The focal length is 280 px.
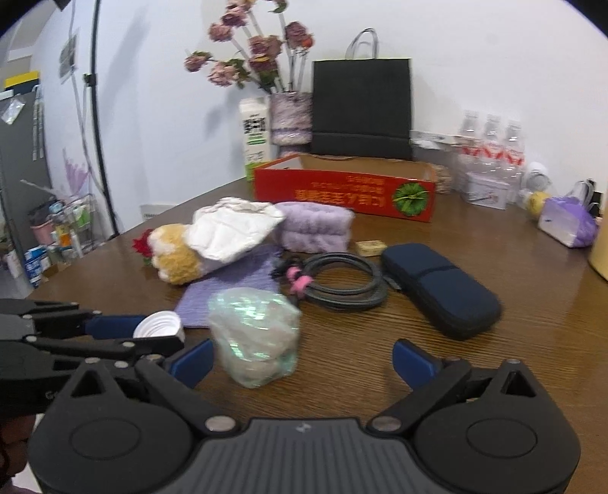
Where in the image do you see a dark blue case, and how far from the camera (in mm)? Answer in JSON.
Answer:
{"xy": [441, 289], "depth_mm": 227}

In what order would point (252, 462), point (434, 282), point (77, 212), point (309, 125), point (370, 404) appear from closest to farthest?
point (252, 462), point (370, 404), point (434, 282), point (309, 125), point (77, 212)

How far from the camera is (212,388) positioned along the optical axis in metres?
0.18

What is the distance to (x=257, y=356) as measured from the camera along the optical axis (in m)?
0.16

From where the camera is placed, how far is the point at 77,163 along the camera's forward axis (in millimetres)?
1316

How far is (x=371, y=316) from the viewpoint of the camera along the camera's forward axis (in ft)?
0.79

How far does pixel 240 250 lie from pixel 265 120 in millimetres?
551

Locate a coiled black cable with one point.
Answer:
(342,281)

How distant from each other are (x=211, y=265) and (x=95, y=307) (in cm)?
15.3

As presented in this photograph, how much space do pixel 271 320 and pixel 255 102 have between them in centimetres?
69.5

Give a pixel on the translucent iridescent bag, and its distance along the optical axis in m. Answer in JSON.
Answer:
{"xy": [257, 334], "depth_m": 0.162}

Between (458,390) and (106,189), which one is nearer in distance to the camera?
(458,390)

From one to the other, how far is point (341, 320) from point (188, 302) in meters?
0.15

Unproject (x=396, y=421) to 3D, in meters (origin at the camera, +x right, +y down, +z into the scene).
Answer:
(0.021, 0.034, 0.057)

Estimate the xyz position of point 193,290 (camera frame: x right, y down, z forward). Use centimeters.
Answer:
(-11.5, 1.8, 27.6)

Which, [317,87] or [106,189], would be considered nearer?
[317,87]

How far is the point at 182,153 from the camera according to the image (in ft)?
3.22

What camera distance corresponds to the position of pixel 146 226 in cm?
47.5

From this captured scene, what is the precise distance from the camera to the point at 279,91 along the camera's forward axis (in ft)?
2.06

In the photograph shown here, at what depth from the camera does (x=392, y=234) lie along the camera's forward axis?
39.6 cm
